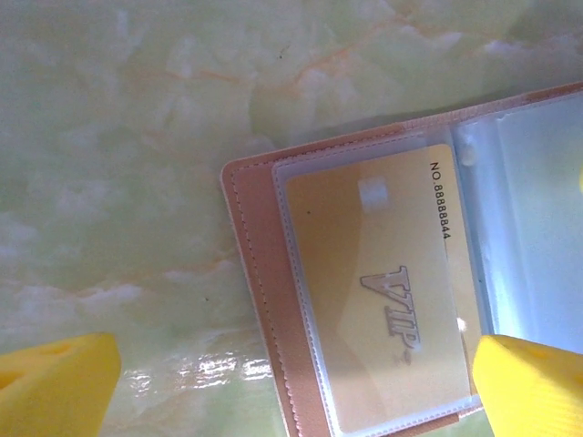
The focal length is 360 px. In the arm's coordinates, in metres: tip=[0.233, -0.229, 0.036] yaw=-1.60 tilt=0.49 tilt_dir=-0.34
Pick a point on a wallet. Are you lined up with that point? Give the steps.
Wallet: pixel (397, 241)
Spot straight below the gripper: (286, 309)
Gap right in the picture ≈ 0.034 m
Gap up in the picture ≈ 0.022 m
Picture right, in the arm's axes = (cos(yaw), sin(yaw)) = (cos(-1.60), sin(-1.60)) = (-0.029, -1.000)
Picture up, in the arm's axes = (-sin(yaw), cos(yaw)) = (1.000, -0.029)
Move = gap right × picture right + gap up × picture up = 0.034 × (-0.029, -1.000) + 0.022 × (1.000, -0.029) = (0.021, -0.035) m
Target = tip + move = (0.233, -0.229) + (0.021, -0.035) = (0.254, -0.264) m
Distance to move = √(0.021² + (-0.035)²) = 0.041 m
Lined up (within 0.02 m)? 0.041 ≥ 0.02, so no
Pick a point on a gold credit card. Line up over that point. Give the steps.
Gold credit card: pixel (369, 227)
Spot straight below the gripper: (286, 309)
Gap right in the picture ≈ 0.025 m
Gap up in the picture ≈ 0.027 m
Picture right, in the arm's axes = (cos(yaw), sin(yaw)) = (cos(-1.60), sin(-1.60)) = (-0.029, -1.000)
Picture up, in the arm's axes = (-sin(yaw), cos(yaw)) = (1.000, -0.029)
Move = gap right × picture right + gap up × picture up = 0.025 × (-0.029, -1.000) + 0.027 × (1.000, -0.029) = (0.026, -0.026) m
Target = tip + move = (0.233, -0.229) + (0.026, -0.026) = (0.259, -0.255) m
Distance to move = √(0.026² + (-0.026)²) = 0.037 m
Already lined up (within 0.02 m)? 0.037 ≥ 0.02, so no
